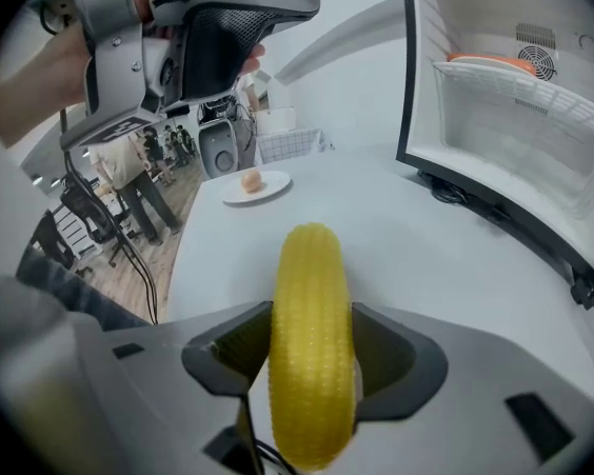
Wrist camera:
**Question:** Tell me the distance from the viewpoint to the yellow corn cob near (309, 349). [cm]
**Answer:** 8.7

**Question:** Quick check: how far is pixel (297, 137) from the yellow corn cob near (309, 349)? [cm]
**Answer:** 144.1

**Question:** What's the range from the camera to pixel (232, 152)? [cm]
**Answer:** 103.6

**Question:** Need depth of pixel (355, 276) from the camera. [cm]
**Answer:** 14.9

**Question:** What's farther from the viewpoint: pixel (327, 243) or pixel (297, 137)?
**Answer:** pixel (297, 137)

**Question:** Depth reading at pixel (370, 88)? [cm]
**Answer:** 69.4

**Question:** Depth reading at pixel (286, 117)? [cm]
**Answer:** 113.9

